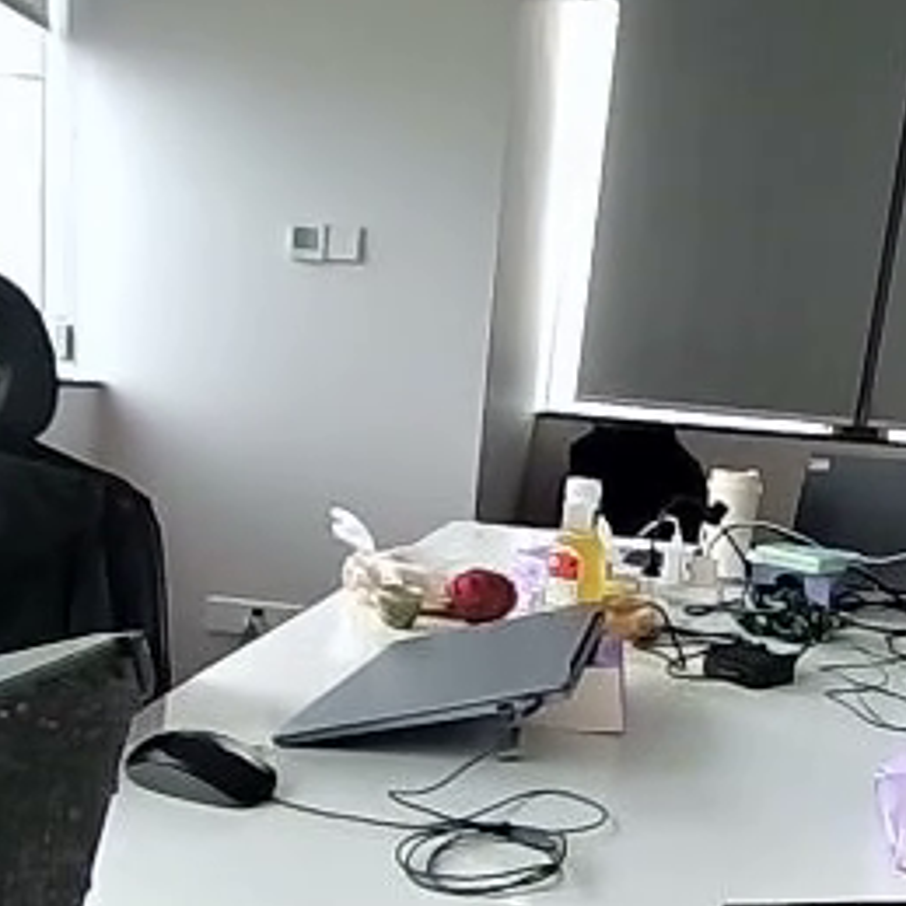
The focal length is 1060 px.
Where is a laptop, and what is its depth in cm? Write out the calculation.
Position in the image: (522, 669)
Endpoints: (307, 709), (592, 652)
Size in pixels = sqrt((592 - 307)^2 + (709 - 652)^2) = 291 px
Real size ≈ 24.1 cm
Distance from the camera = focal length * real size / size in pixels = 1060 * 24.1 / 291 = 87.8 cm
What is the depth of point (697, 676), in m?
1.115
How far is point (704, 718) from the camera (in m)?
0.979
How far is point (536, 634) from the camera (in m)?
0.967
